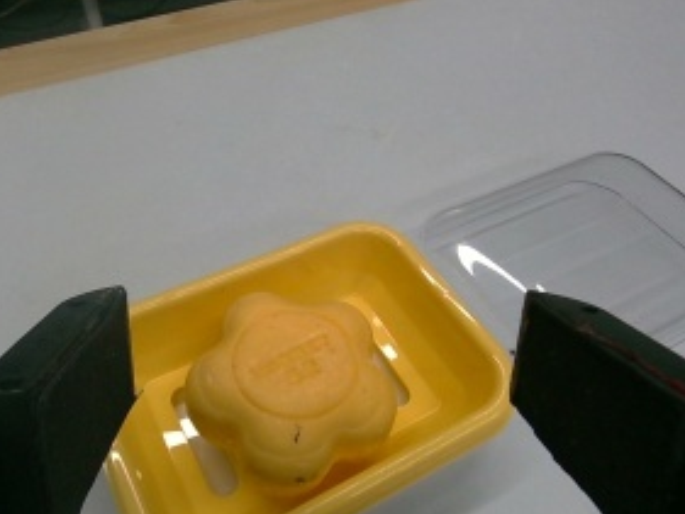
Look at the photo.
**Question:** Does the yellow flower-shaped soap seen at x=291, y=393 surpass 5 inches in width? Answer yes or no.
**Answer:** no

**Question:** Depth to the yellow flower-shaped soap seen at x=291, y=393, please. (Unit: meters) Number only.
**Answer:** 0.154

